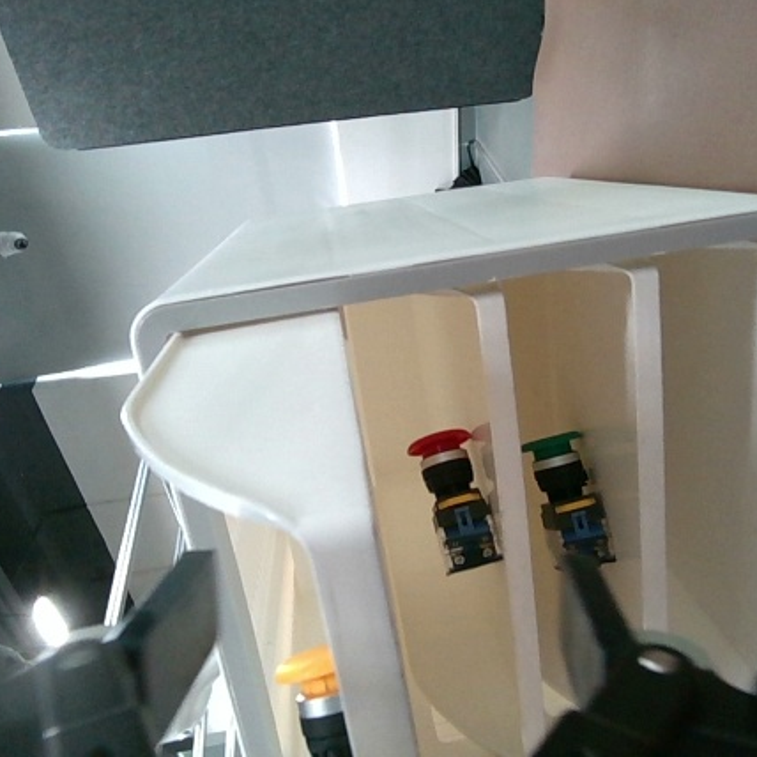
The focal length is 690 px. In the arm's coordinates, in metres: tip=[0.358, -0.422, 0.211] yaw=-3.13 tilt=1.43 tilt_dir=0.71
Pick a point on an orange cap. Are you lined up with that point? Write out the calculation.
Orange cap: at (308, 672)
Where the gripper would land if it went straight down: right of the image
Offset right in the image ≈ -0.013 m
Offset up in the image ≈ -0.069 m
Image right, in the arm's axes = (cos(yaw), sin(yaw)) = (cos(-3.13), sin(-3.13)) = (-1.000, -0.012)
Image up, in the arm's axes = (-sin(yaw), cos(yaw)) = (0.012, -1.000)
Move = offset right * image right + offset up * image up = -0.013 * (-1.000, -0.012) + (-0.069) * (0.012, -1.000) = (0.012, 0.069) m
Goal = tip + move = (0.358, -0.422) + (0.012, 0.069) = (0.370, -0.353) m
Distance to move = sqrt(0.012^2 + 0.069^2) = 0.070 m
Lined up (within 0.02 m)? 0.070 >= 0.02, so no
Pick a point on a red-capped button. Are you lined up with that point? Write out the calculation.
Red-capped button: at (444, 443)
Where the gripper would land if it went straight down: right of the image
Offset right in the image ≈ -0.160 m
Offset up in the image ≈ -0.160 m
Image right, in the arm's axes = (cos(yaw), sin(yaw)) = (cos(-3.13), sin(-3.13)) = (-1.000, -0.012)
Image up, in the arm's axes = (-sin(yaw), cos(yaw)) = (0.012, -1.000)
Move = offset right * image right + offset up * image up = -0.160 * (-1.000, -0.012) + (-0.160) * (0.012, -1.000) = (0.158, 0.162) m
Goal = tip + move = (0.358, -0.422) + (0.158, 0.162) = (0.516, -0.260) m
Distance to move = sqrt(0.158^2 + 0.162^2) = 0.226 m
Lined up (within 0.02 m)? 0.226 >= 0.02, so no
